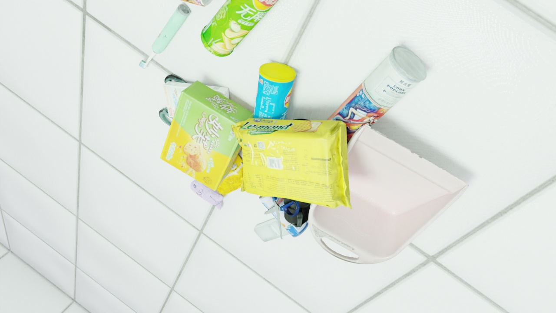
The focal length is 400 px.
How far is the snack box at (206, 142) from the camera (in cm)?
90.5
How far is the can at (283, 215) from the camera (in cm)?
99.5
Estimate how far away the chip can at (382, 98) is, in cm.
71.1
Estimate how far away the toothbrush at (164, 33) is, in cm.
88.2
